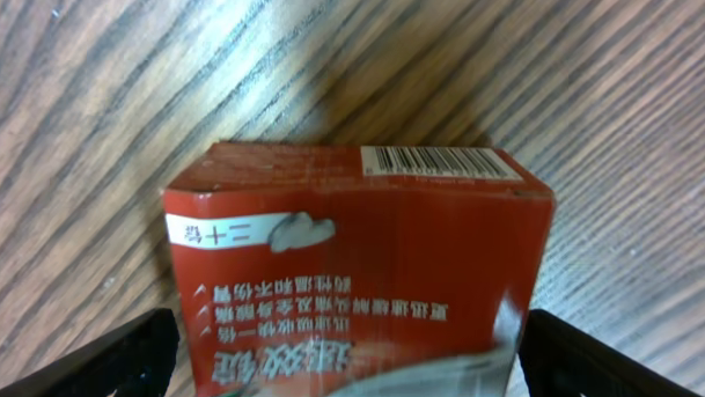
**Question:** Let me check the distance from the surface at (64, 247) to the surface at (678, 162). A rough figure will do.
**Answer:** 165 mm

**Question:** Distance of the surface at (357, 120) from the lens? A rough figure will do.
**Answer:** 91 mm

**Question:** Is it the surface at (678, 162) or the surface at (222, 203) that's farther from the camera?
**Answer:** The surface at (678, 162)

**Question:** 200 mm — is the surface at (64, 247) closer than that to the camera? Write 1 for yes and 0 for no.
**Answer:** 1

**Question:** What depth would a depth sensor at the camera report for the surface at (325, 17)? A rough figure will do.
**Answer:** 82 mm

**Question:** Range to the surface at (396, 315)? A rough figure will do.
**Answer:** 73 mm

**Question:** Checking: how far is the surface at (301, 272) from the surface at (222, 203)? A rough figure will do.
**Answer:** 19 mm

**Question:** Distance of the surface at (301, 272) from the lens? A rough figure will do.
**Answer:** 69 mm

